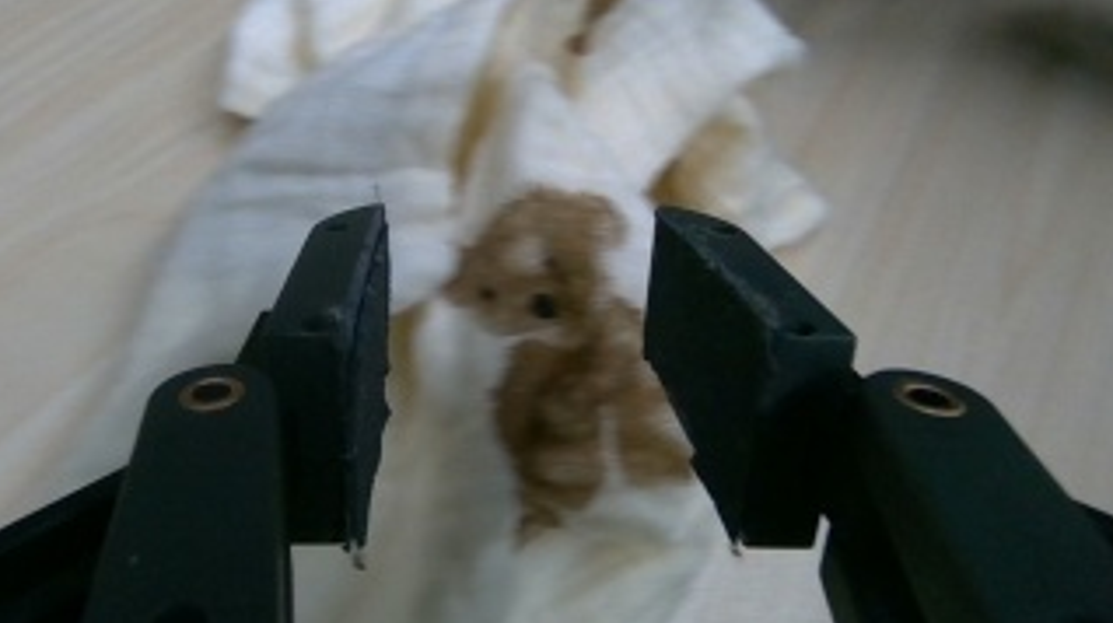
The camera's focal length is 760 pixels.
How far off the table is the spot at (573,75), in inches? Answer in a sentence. Relative to the table, the height of the spot at (573,75) is 1.6 inches.
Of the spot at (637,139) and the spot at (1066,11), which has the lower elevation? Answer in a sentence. The one that's lower is the spot at (1066,11).
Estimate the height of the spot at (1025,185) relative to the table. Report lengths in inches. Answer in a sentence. Measured up from the table, the spot at (1025,185) is at 0.0 inches.
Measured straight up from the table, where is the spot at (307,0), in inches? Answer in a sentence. Measured up from the table, the spot at (307,0) is at 0.9 inches.
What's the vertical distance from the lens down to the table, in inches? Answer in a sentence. The lens's height over the table is 6.1 inches.
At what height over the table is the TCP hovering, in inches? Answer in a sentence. To bring its tips level with the table, the hand must descend 2.3 inches.
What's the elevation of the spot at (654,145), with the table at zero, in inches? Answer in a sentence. Measured up from the table, the spot at (654,145) is at 1.3 inches.
